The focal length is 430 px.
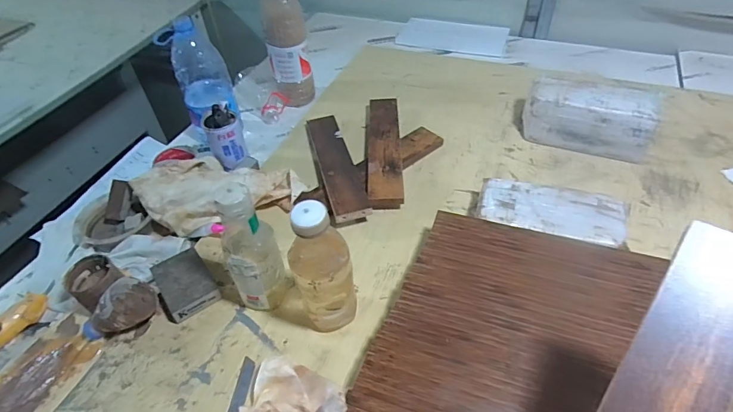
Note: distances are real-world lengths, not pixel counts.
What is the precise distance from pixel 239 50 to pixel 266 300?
4.027 feet

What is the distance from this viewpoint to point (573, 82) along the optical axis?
811mm

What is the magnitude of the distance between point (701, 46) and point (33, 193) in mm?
1907

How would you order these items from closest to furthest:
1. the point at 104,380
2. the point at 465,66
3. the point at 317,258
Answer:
the point at 317,258
the point at 104,380
the point at 465,66

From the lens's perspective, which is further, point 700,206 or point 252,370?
point 700,206

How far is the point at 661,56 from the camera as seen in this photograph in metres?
1.089

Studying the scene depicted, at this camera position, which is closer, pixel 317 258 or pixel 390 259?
pixel 317 258

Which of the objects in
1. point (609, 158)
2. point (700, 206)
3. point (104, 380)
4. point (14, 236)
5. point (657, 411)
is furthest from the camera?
point (14, 236)

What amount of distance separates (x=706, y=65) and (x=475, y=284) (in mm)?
948

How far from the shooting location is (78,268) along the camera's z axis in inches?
23.54

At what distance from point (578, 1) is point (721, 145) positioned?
514mm

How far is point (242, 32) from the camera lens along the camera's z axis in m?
1.546

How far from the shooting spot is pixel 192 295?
0.581m

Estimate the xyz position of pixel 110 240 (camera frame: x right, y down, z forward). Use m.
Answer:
(-0.412, 0.055, 0.687)

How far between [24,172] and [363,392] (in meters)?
1.228

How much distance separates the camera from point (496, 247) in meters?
0.585

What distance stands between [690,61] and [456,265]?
0.940 metres

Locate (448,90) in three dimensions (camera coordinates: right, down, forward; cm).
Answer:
(18.9, -26.8, 98.4)

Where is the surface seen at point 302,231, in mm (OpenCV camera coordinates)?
(-66, 26, 441)

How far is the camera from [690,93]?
94.6 centimetres

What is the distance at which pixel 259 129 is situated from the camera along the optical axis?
36.97 inches

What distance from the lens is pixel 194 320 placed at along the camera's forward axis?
1.957ft

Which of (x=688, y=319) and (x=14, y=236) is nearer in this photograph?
(x=688, y=319)
